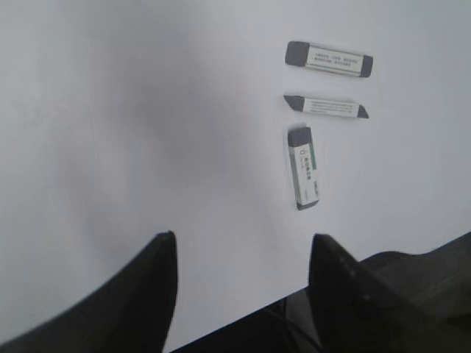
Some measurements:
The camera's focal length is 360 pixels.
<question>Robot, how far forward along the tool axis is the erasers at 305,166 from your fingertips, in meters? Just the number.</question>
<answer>0.143</answer>
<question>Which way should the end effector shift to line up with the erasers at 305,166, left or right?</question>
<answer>right</answer>
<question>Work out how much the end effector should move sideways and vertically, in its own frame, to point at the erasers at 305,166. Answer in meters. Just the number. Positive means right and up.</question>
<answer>(0.048, -0.023)</answer>
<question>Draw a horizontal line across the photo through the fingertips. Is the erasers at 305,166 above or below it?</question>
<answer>above</answer>
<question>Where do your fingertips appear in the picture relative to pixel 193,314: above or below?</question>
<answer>above</answer>
